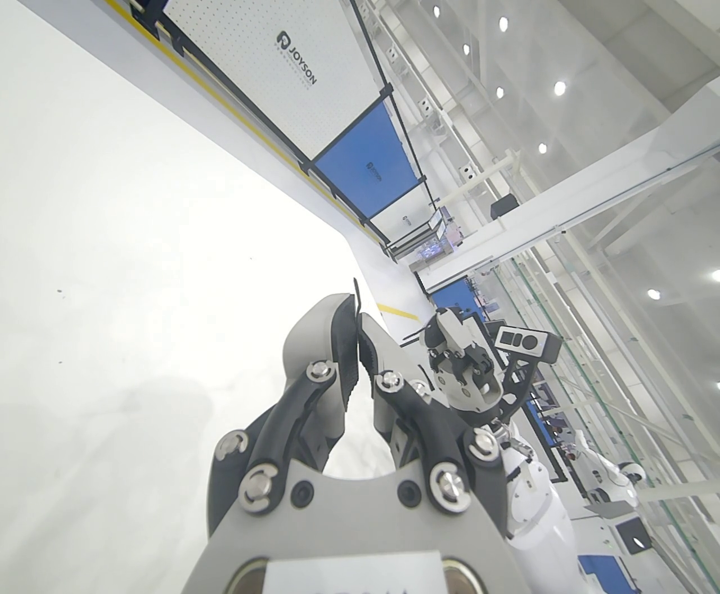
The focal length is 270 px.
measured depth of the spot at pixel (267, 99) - 1.76 meters
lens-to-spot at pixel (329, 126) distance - 2.03 meters
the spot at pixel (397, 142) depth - 2.29 meters
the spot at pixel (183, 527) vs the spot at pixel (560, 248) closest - the spot at pixel (183, 527)
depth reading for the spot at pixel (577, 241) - 3.70 meters
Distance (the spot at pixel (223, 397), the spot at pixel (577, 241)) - 4.96 meters
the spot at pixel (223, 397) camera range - 0.23 meters
